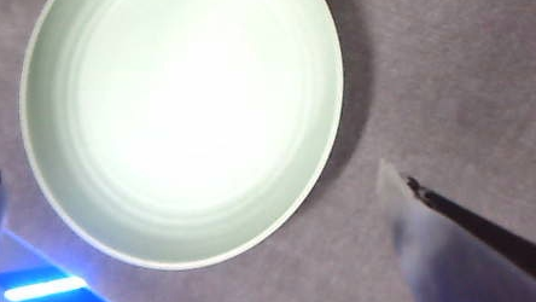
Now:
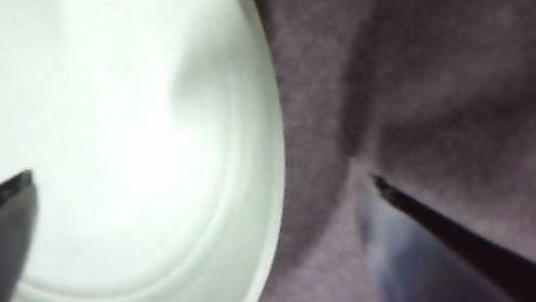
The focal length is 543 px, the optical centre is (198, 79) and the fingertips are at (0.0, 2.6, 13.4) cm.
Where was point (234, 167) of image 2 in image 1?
[301, 135]
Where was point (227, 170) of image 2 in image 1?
[297, 137]
